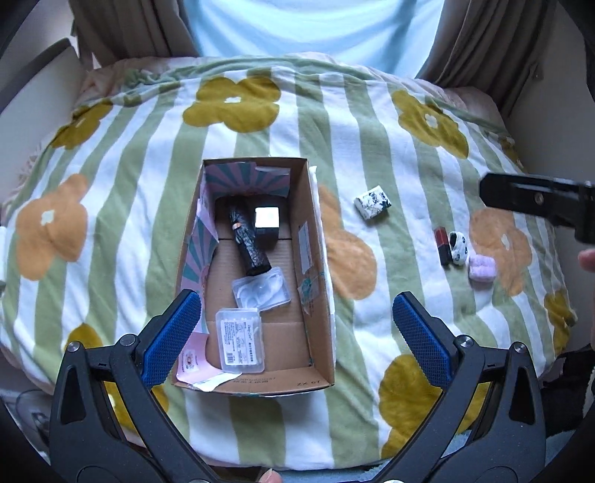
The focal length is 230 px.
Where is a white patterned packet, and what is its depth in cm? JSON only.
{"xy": [373, 203], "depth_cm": 43.8}
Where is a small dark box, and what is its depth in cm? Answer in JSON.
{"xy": [267, 220], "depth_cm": 37.3}
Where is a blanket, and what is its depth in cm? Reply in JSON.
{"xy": [372, 112], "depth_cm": 56.1}
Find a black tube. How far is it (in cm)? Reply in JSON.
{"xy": [245, 238], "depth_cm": 35.9}
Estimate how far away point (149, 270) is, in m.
0.34
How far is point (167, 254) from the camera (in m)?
0.36
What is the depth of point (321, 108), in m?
0.54
